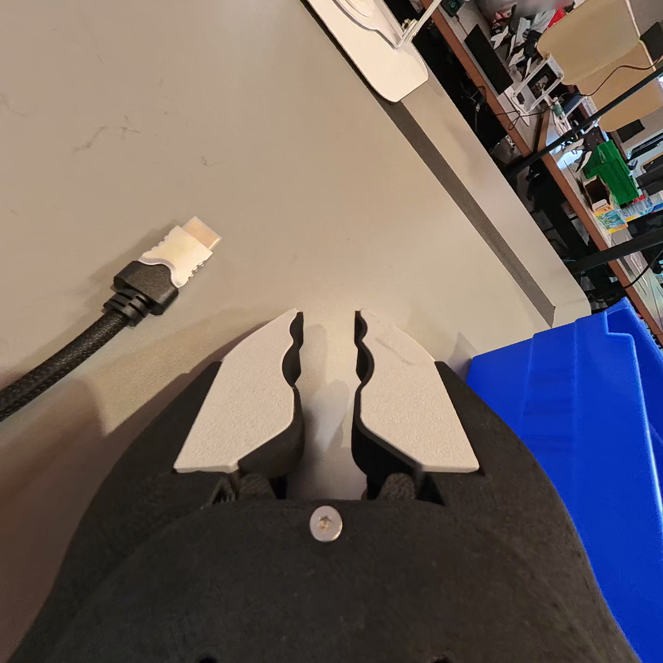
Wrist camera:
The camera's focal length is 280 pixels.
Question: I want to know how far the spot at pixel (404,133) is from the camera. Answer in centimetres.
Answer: around 29 cm

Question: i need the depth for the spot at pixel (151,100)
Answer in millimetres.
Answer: around 149 mm

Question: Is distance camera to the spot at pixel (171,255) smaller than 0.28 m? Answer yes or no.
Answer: yes

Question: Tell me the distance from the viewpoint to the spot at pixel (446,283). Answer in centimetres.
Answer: around 26 cm

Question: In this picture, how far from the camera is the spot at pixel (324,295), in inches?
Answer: around 7 in

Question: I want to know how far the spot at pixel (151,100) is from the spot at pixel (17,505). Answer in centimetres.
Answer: around 19 cm

